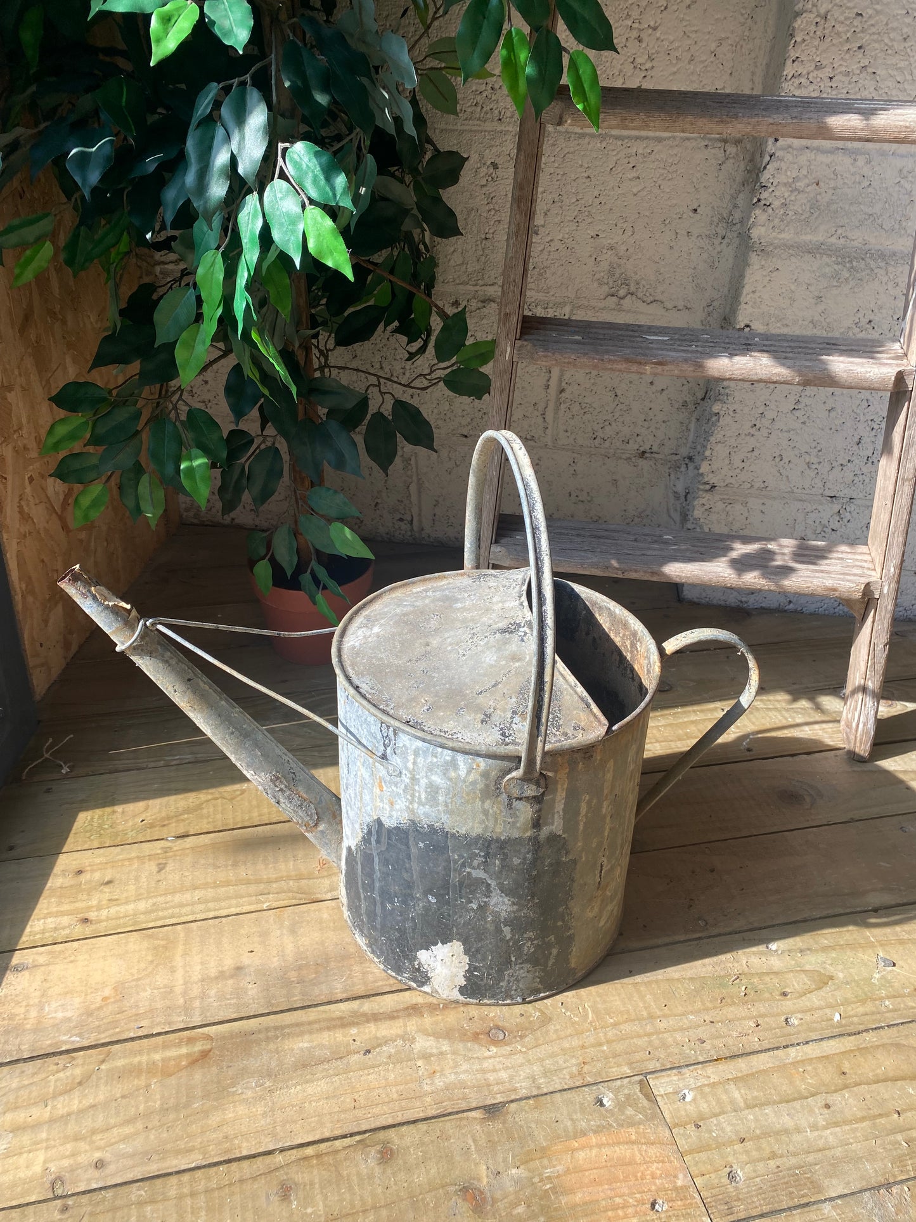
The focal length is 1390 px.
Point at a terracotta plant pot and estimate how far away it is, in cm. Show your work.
Pixel: (308, 619)
Edges: (271, 640), (371, 583)
Size in the image = sqrt((371 - 271)^2 + (640 - 583)^2) = 115 px
Actual size: about 12.6 cm
Distance from the camera = focal length * actual size / size in the image = 1390 * 12.6 / 115 = 152.3 cm
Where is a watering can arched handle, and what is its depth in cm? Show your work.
Pixel: (541, 594)
Edges: (501, 429), (541, 792)
Size in the image = sqrt((541 - 501)^2 + (792 - 429)^2) = 365 px
Actual size: about 24.7 cm
Distance from the camera = focal length * actual size / size in the image = 1390 * 24.7 / 365 = 94.1 cm
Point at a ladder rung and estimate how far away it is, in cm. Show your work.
Pixel: (696, 559)
Edges: (499, 540), (876, 573)
Size in the image = sqrt((876 - 499)^2 + (573 - 540)^2) = 378 px
Actual size: about 36.9 cm
Distance from the camera = focal length * actual size / size in the image = 1390 * 36.9 / 378 = 135.7 cm
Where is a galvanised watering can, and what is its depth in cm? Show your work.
Pixel: (466, 759)
Edges: (75, 569), (622, 901)
Size in the image = sqrt((622 - 75)^2 + (901 - 569)^2) = 640 px
Actual size: about 48.5 cm
Distance from the camera = focal length * actual size / size in the image = 1390 * 48.5 / 640 = 105.3 cm
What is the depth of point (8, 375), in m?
1.343
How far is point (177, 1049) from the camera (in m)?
1.072
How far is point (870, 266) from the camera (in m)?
1.465
